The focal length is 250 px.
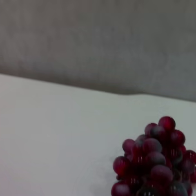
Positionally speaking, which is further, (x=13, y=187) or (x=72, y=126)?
(x=72, y=126)

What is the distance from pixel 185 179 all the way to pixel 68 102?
0.860 ft

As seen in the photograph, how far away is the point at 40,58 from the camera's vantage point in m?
0.572

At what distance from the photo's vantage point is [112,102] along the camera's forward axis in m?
0.483

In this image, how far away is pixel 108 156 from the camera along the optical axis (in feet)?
1.118

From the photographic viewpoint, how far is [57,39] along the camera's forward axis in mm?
536

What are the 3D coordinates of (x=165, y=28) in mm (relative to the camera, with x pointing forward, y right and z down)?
(455, 123, -126)

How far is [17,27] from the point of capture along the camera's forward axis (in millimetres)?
553

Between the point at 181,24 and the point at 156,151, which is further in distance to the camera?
the point at 181,24

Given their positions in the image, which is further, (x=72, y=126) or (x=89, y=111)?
(x=89, y=111)

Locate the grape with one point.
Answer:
(157, 167)

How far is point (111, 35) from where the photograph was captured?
49.4cm

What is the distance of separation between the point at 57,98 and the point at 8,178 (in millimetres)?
218

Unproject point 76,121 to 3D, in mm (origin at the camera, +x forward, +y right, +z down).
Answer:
(417, -36, 40)

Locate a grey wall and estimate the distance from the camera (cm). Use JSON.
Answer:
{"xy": [92, 40], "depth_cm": 51.2}

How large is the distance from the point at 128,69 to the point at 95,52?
79 millimetres

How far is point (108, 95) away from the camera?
50.9cm

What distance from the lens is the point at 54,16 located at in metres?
0.516

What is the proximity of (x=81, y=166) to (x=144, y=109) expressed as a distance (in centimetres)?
19.5
